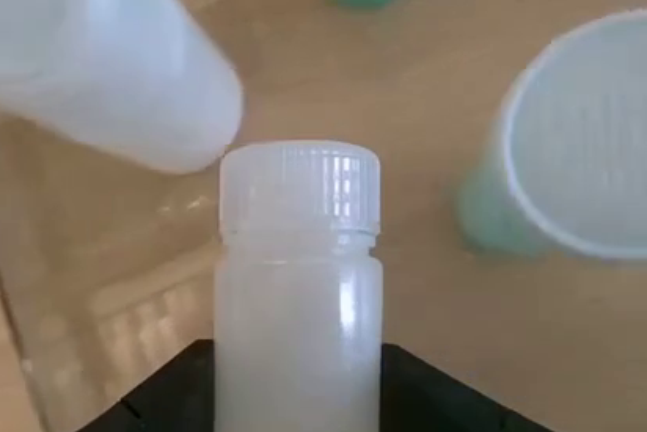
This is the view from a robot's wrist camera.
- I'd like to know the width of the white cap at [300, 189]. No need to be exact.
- The white cap at [300, 189]: about 15 mm.
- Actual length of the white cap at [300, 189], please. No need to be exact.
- around 29 mm
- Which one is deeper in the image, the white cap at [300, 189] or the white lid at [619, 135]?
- The white cap is further away.
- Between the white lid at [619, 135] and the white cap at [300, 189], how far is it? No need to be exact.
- Roughly 46 mm in a straight line.
